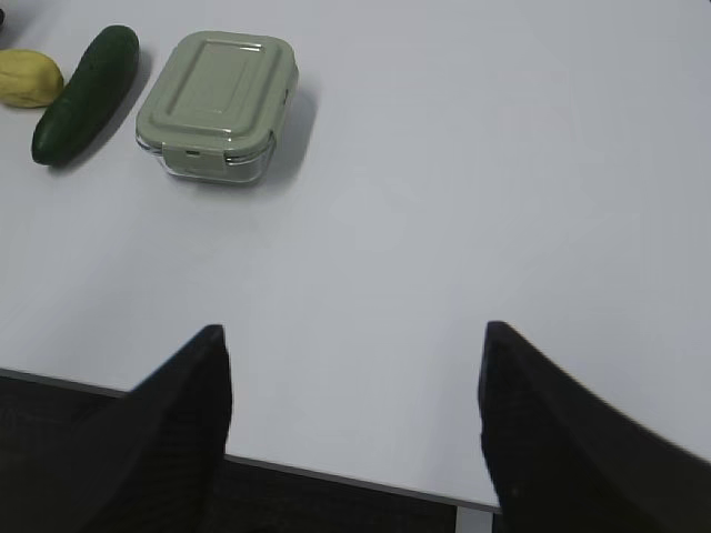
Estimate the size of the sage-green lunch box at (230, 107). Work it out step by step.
Actual span ≈ 10.4 cm
Edges: (154, 85), (282, 123)
Span in the image = √((282 - 154)² + (123 - 85)²) = 134 px
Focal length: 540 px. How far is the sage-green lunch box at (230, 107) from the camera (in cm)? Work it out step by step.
Distance = focal length · actual span / span in the image = 540 · 10.4 / 134 = 41.9 cm
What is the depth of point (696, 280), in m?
0.394
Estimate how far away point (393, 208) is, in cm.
42.9
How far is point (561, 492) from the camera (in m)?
0.079
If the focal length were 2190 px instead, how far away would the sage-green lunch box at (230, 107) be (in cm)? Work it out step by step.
Distance = focal length · actual span / span in the image = 2190 · 10.4 / 134 = 170.0 cm
